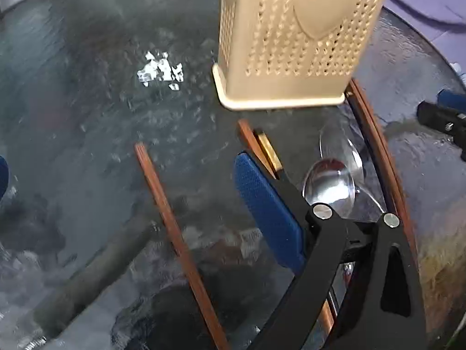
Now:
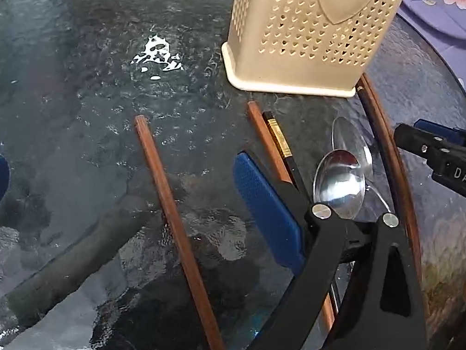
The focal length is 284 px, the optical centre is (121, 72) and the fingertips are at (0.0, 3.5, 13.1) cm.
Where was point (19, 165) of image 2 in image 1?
[33, 196]
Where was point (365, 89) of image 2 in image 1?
[354, 94]
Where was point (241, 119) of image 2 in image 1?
[233, 137]
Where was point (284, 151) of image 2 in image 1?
[275, 164]
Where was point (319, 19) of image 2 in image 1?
[300, 37]
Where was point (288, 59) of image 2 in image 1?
[274, 77]
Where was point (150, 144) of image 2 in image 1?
[150, 169]
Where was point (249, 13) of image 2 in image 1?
[233, 39]
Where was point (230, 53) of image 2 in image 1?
[220, 75]
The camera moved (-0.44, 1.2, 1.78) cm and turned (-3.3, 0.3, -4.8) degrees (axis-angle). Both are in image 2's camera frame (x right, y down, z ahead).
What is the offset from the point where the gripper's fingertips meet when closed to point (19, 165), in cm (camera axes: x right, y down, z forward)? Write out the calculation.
Same point in image 1: (33, 196)
Lens distortion: too large to triangulate
Depth ≈ 16.5 cm
Right of the camera ≈ -6.5 cm
Down from the camera ≈ 5.9 cm
From the fingertips = (right, down, depth) - fingertips = (-6.5, 5.9, 16.5) - (0.0, 3.5, 13.1) = (-6.5, 2.4, 3.4) cm
Between the fingers? no
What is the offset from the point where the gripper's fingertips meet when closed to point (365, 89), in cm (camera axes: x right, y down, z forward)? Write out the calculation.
Same point in image 1: (354, 94)
Lens distortion: too large to triangulate
Depth ≈ 19.6 cm
Right of the camera ≈ 23.3 cm
Down from the camera ≈ 1.7 cm
From the fingertips = (right, down, depth) - fingertips = (23.3, 1.7, 19.6) - (0.0, 3.5, 13.1) = (23.3, -1.8, 6.5) cm
Between the fingers? no
